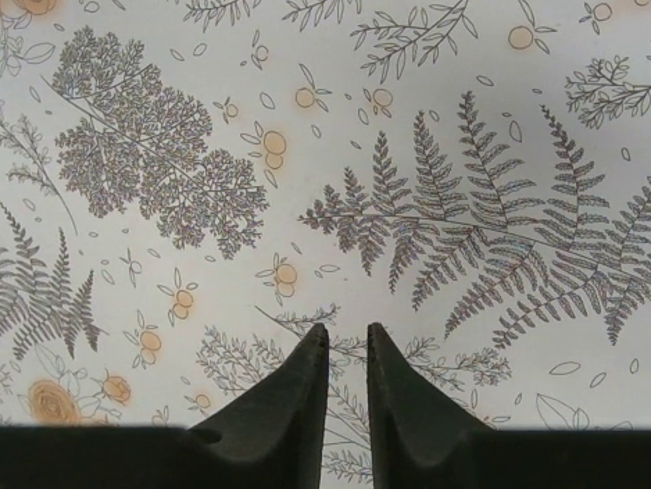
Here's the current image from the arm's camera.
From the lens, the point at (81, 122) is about 10.9 inches away.
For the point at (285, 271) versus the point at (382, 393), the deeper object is the point at (285, 271).
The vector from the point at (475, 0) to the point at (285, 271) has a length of 5.4 inches.
